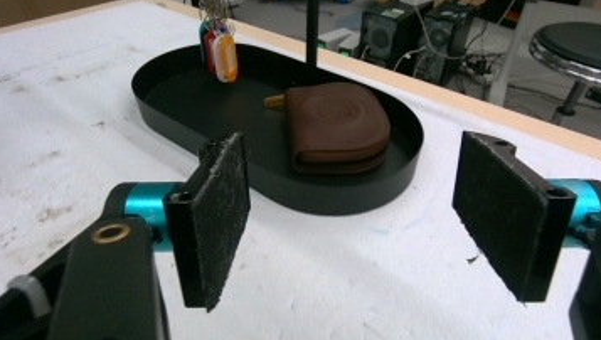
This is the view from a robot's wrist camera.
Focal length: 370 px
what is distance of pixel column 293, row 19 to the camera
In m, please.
2.473 metres
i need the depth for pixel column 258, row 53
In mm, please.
420 millimetres
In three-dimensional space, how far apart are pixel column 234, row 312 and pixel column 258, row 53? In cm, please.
29.9 centimetres
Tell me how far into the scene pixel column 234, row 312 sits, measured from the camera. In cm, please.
21.2 centimetres
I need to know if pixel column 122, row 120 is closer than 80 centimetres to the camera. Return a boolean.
true
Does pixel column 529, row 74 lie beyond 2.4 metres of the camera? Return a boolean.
false
